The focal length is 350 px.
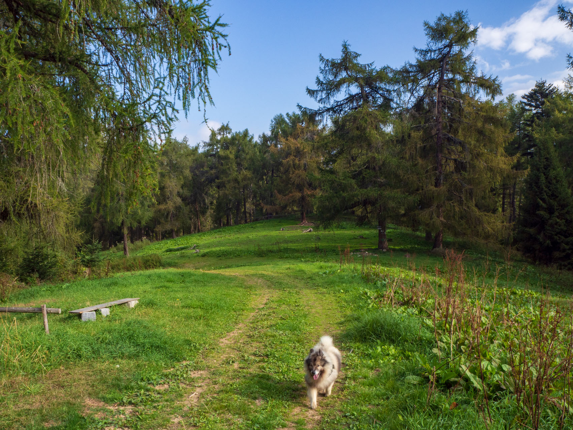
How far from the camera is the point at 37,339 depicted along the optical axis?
5.33 metres

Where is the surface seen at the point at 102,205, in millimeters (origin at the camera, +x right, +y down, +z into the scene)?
(-3540, -178, 6566)

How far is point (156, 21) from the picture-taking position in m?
5.91

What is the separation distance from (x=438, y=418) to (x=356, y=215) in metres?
21.2

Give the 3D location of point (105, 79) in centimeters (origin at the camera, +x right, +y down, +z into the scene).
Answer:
(-322, -240, 606)

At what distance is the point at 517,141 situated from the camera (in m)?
36.2

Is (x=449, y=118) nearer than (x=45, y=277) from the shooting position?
No

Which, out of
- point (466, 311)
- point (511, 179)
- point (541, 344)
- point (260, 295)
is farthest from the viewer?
point (511, 179)

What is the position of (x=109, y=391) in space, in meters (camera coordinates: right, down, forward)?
(-2.37, 2.35, 4.56)

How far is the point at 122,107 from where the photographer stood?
5.83 meters

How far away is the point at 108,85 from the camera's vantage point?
6048mm

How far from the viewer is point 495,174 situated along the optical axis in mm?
22976

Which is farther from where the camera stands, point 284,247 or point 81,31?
point 284,247

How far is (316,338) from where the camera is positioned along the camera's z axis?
6.94m

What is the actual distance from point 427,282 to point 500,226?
707 inches

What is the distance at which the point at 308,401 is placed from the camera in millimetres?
4528

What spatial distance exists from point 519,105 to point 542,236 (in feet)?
73.9

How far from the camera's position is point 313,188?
142ft

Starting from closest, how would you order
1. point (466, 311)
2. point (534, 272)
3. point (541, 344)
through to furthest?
point (541, 344) → point (466, 311) → point (534, 272)

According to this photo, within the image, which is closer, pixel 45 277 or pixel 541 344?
pixel 541 344

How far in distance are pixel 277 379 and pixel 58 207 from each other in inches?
491

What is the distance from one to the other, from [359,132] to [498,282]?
1223 cm

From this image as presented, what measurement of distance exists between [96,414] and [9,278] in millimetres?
10904
